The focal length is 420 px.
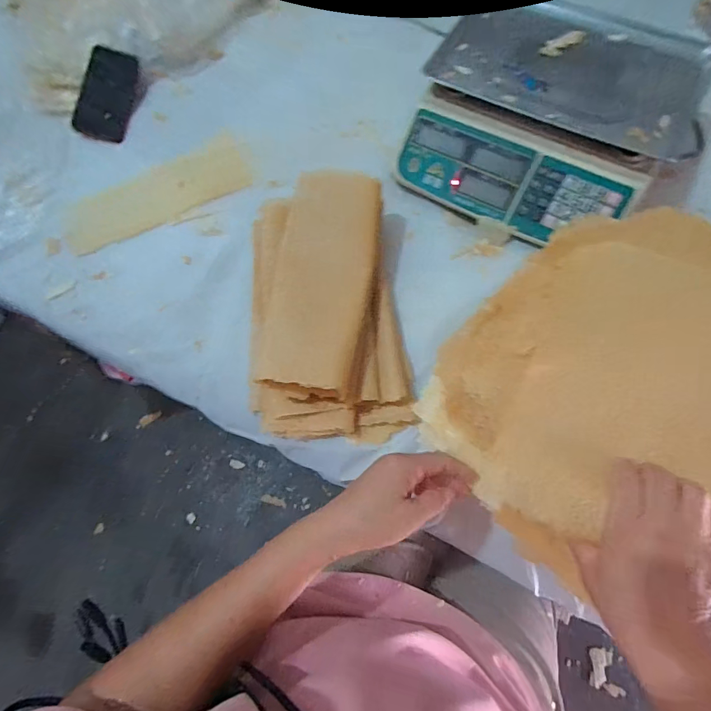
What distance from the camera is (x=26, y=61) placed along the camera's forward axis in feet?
2.14

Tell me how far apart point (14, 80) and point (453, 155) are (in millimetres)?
685

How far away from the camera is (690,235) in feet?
1.39

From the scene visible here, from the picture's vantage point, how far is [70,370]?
1.12 metres

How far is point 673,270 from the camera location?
1.343 feet

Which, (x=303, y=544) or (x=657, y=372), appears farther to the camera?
(x=657, y=372)

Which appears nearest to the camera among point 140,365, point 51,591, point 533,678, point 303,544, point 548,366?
point 303,544

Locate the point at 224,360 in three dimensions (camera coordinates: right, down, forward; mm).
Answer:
(-180, 7, 572)

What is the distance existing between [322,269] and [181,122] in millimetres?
434

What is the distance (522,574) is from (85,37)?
1024 mm

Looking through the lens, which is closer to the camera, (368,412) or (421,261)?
(368,412)

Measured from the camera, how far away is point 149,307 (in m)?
0.57

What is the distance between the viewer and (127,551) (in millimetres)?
1014

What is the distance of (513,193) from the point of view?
0.56m

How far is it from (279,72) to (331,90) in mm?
103

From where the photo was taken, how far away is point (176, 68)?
0.72 m

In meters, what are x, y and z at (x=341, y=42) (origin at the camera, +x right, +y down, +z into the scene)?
(-0.026, -0.570, 0.756)

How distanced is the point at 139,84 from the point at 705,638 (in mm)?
972

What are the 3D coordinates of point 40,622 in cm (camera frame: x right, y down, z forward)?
(-76.5, 64.8, 100.7)

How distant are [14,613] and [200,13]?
4.485 feet

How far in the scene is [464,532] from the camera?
481mm

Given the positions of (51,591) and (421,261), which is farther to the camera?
(51,591)

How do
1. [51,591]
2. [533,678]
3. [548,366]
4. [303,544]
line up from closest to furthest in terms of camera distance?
1. [303,544]
2. [548,366]
3. [533,678]
4. [51,591]
